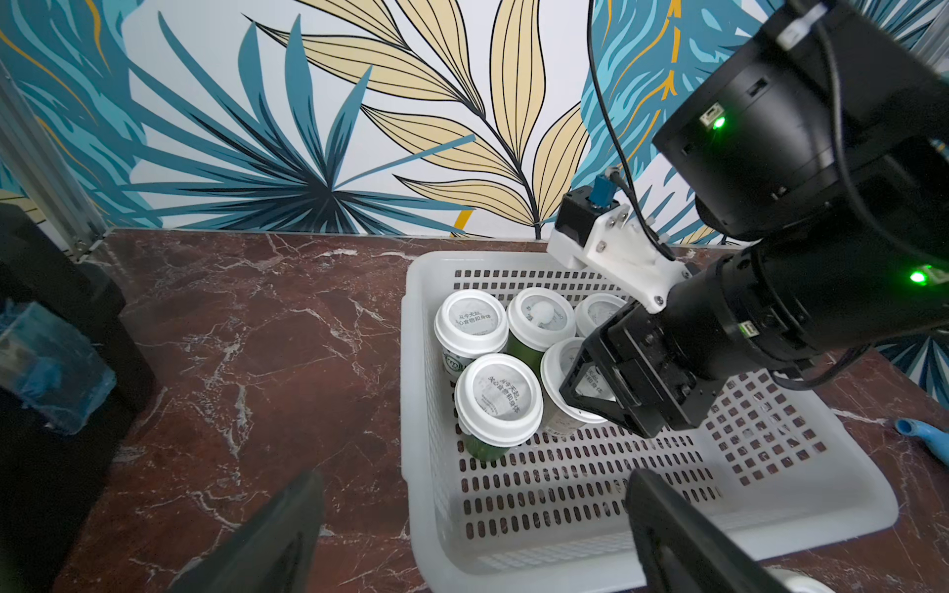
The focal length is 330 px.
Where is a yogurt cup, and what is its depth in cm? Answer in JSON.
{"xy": [498, 398], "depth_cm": 27.0}
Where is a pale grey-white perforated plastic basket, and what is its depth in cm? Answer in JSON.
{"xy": [519, 524], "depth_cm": 27.6}
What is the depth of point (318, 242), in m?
0.485
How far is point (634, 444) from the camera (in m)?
0.344
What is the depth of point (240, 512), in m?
0.256
